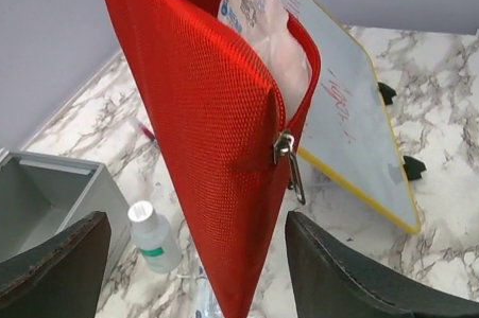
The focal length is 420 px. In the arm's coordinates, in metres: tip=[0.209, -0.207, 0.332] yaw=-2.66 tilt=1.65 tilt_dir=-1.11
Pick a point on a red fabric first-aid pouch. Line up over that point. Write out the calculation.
Red fabric first-aid pouch: at (210, 95)
Where the gripper would land: (210, 255)
Error right in the picture ≈ 0.014 m
Error up in the picture ≈ 0.018 m
Picture right, in the arm's axes = (cos(yaw), sin(yaw)) = (cos(-2.66), sin(-2.66)) = (-0.886, -0.463)
Picture up, in the arm's axes = (-sin(yaw), cos(yaw)) = (0.463, -0.886)
Move = error right × picture right + error up × picture up = 0.014 × (-0.886, -0.463) + 0.018 × (0.463, -0.886) = (-0.004, -0.022) m
Goal = tip + move = (0.209, -0.207) + (-0.004, -0.022) = (0.205, -0.229) m
Distance to move = √((-0.004)² + (-0.022)²) = 0.022 m
Lined up already (within 0.02 m)? 0.022 ≥ 0.02, so no
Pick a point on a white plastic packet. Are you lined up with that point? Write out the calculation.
White plastic packet: at (251, 7)
Where the gripper would land: (210, 255)
Error right in the picture ≈ 0.031 m
Error up in the picture ≈ 0.067 m
Picture right, in the arm's axes = (cos(yaw), sin(yaw)) = (cos(-2.66), sin(-2.66)) = (-0.886, -0.463)
Picture up, in the arm's axes = (-sin(yaw), cos(yaw)) = (0.463, -0.886)
Move = error right × picture right + error up × picture up = 0.031 × (-0.886, -0.463) + 0.067 × (0.463, -0.886) = (0.004, -0.074) m
Goal = tip + move = (0.209, -0.207) + (0.004, -0.074) = (0.213, -0.281) m
Distance to move = √(0.004² + (-0.074)²) = 0.074 m
Lined up (within 0.02 m)? 0.074 ≥ 0.02, so no
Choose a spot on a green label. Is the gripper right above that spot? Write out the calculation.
Green label: at (152, 253)
Where the gripper would land: (210, 255)
Error right in the picture ≈ -0.126 m
Error up in the picture ≈ 0.175 m
Picture right, in the arm's axes = (cos(yaw), sin(yaw)) = (cos(-2.66), sin(-2.66)) = (-0.886, -0.463)
Picture up, in the arm's axes = (-sin(yaw), cos(yaw)) = (0.463, -0.886)
Move = error right × picture right + error up × picture up = -0.126 × (-0.886, -0.463) + 0.175 × (0.463, -0.886) = (0.193, -0.097) m
Goal = tip + move = (0.209, -0.207) + (0.193, -0.097) = (0.402, -0.304) m
Distance to move = √(0.193² + (-0.097)²) = 0.216 m
Lined up (within 0.02 m)? 0.216 ≥ 0.02, so no
